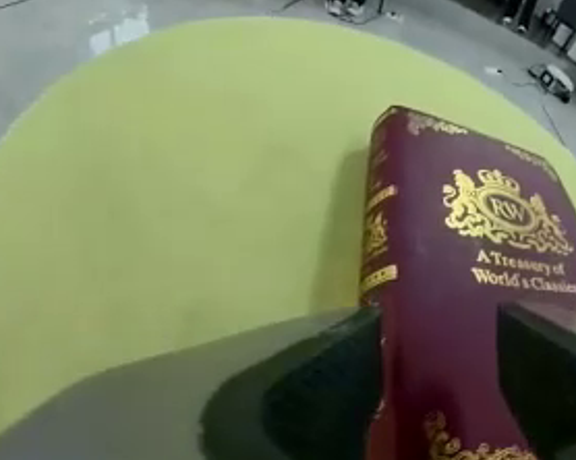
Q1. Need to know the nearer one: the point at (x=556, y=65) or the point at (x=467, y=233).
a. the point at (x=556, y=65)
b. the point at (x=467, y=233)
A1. b.

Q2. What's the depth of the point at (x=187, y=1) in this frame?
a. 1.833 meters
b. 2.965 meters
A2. a.

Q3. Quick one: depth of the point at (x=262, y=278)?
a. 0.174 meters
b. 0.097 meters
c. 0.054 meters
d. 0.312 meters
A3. a.

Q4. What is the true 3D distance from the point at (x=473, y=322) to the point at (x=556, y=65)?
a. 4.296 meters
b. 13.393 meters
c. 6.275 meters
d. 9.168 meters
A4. a.

